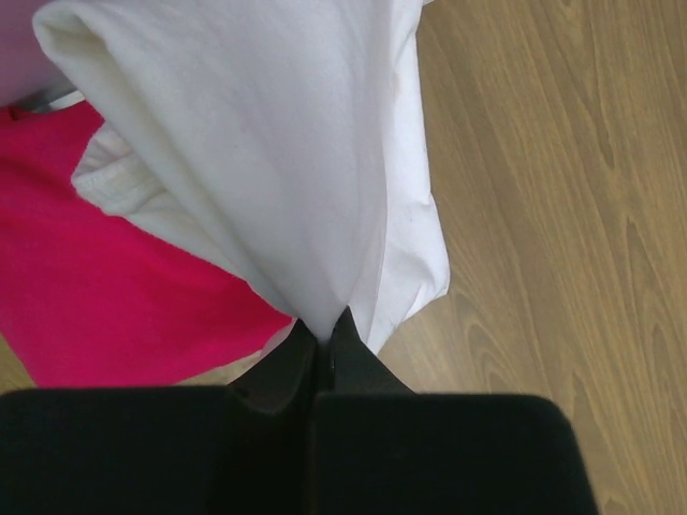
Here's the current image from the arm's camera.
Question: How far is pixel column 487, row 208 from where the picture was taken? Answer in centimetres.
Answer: 34.9 cm or so.

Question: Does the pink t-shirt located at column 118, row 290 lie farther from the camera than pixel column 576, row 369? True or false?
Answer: False.

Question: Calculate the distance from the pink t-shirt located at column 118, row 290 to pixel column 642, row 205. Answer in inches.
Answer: Estimated: 17.2 in.

